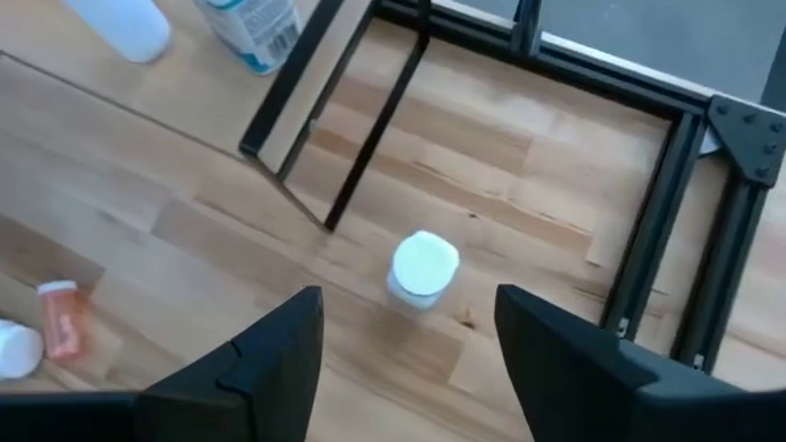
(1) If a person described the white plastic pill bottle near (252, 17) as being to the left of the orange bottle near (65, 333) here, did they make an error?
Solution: Yes.
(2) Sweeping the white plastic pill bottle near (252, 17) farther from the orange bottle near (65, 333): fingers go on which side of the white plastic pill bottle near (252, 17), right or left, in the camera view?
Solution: Left.
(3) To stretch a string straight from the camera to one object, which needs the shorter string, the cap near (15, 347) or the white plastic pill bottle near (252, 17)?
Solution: The white plastic pill bottle.
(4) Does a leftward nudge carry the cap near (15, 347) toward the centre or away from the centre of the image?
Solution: Away from the centre.
